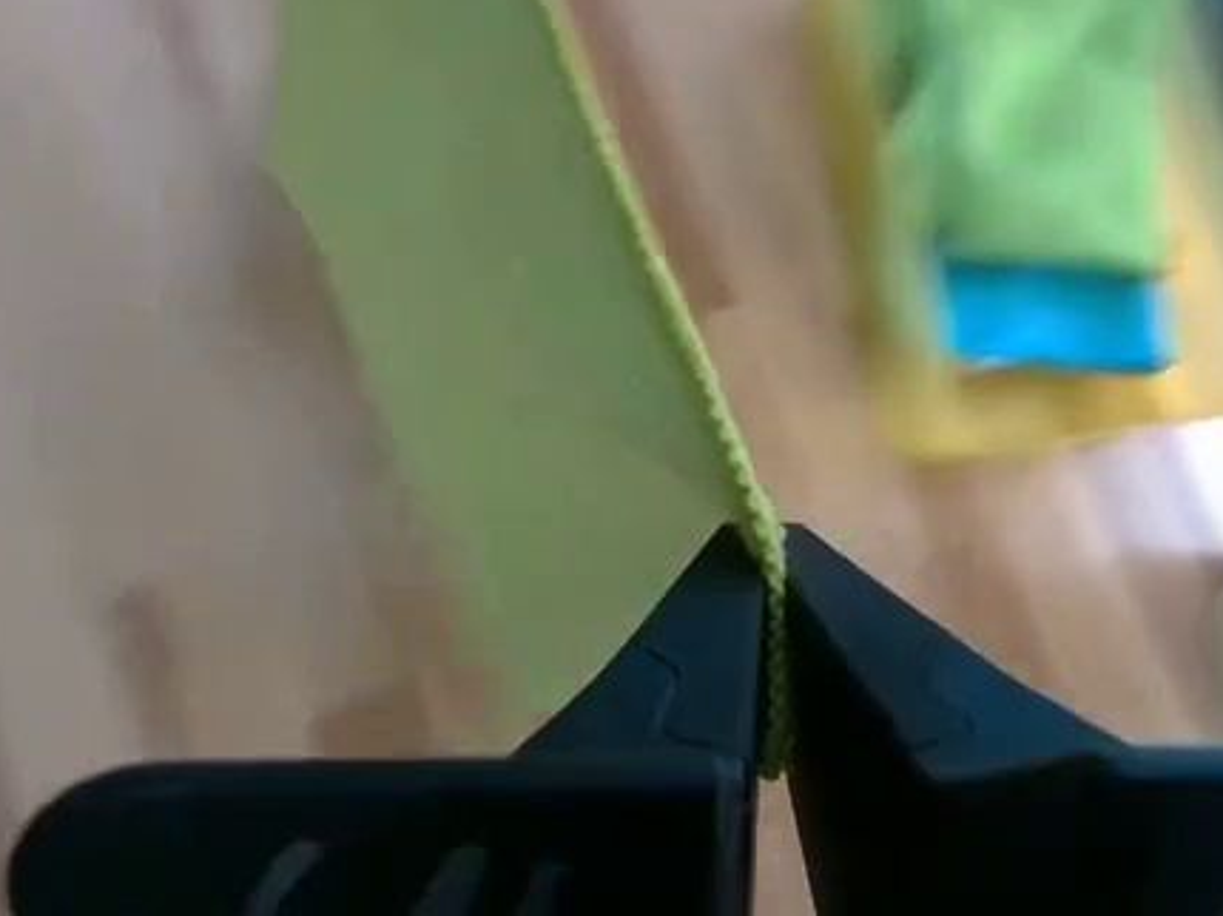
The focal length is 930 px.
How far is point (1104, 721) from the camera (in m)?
0.420
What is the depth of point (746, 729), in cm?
6.3
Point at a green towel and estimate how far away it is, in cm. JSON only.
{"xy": [1028, 18], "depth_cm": 40.9}
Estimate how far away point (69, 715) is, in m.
0.302
